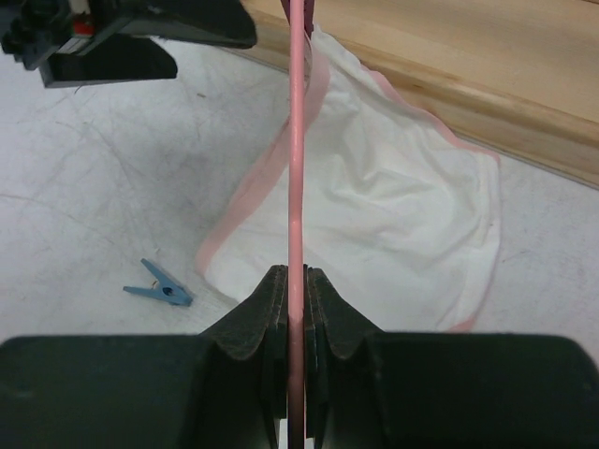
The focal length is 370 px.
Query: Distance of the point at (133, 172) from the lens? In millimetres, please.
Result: 346 millimetres
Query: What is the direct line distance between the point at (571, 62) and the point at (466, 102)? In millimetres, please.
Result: 152 millimetres
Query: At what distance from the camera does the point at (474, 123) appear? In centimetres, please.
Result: 31.4 centimetres
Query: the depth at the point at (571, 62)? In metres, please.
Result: 0.355 metres
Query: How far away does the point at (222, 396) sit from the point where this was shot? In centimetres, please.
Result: 4.1 centimetres
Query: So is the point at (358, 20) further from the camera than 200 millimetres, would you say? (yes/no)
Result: Yes
